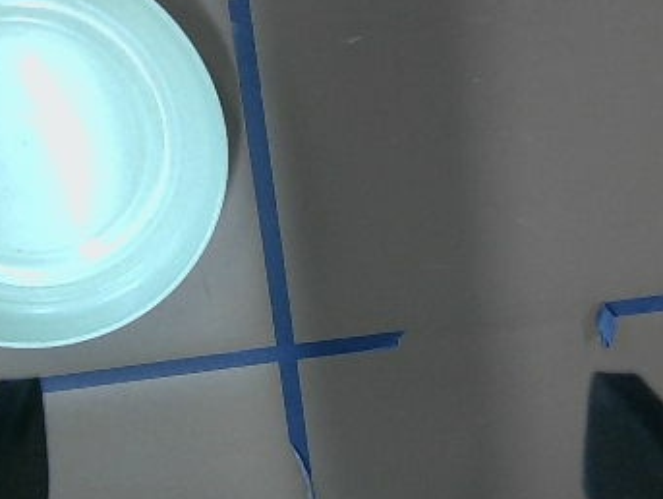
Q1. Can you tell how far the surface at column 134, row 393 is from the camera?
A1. Estimated at 488 mm.

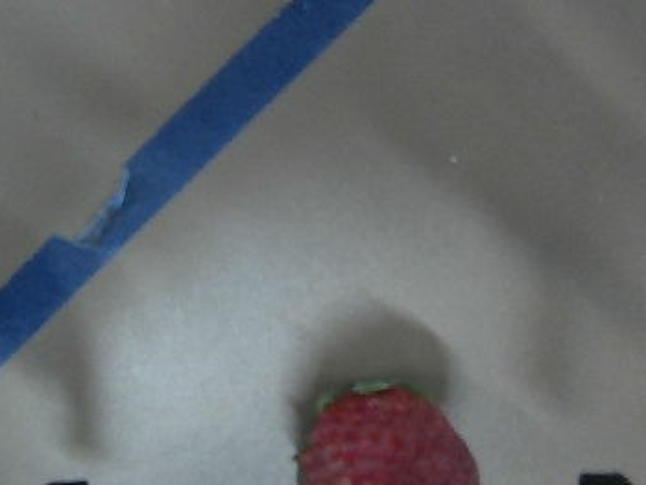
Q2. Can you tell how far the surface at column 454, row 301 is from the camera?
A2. Estimated at 158 mm.

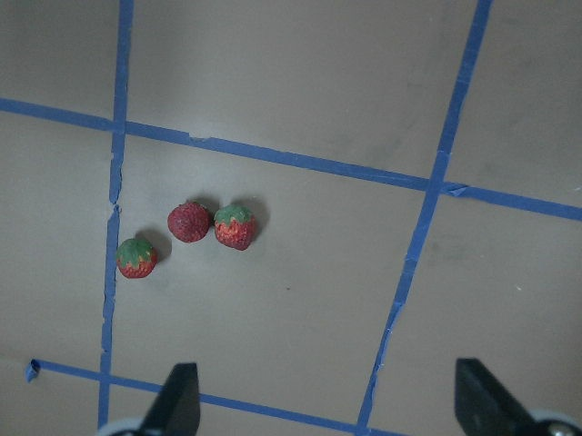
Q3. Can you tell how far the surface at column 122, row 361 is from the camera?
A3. Estimated at 388 mm.

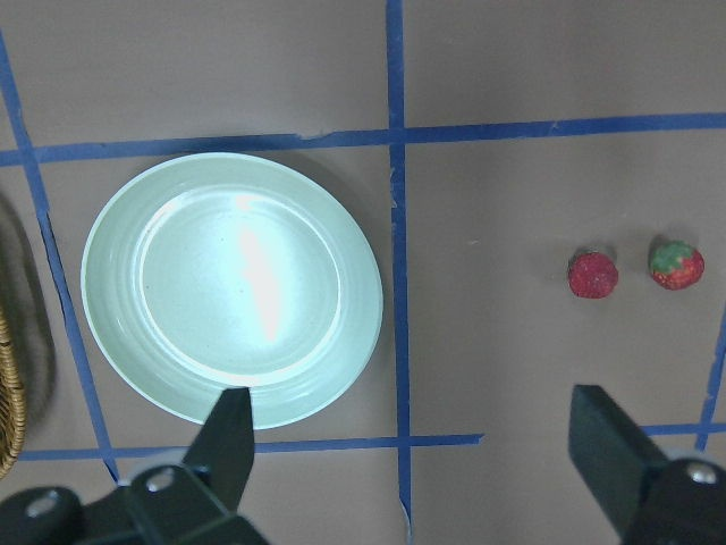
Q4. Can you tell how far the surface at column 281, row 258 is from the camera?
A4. Estimated at 359 mm.

